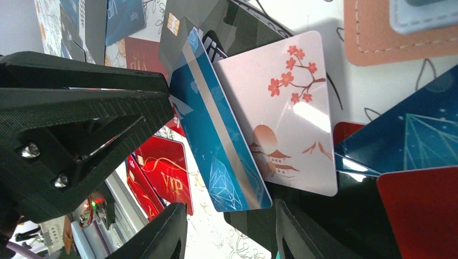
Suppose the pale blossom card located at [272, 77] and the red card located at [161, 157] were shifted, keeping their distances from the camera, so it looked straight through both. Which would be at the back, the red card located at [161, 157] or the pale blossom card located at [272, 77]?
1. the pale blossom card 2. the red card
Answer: 2. the red card
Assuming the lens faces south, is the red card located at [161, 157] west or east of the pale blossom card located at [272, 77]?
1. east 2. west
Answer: 1. east
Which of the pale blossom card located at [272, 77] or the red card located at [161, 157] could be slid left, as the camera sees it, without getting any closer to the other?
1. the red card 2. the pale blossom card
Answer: 1. the red card
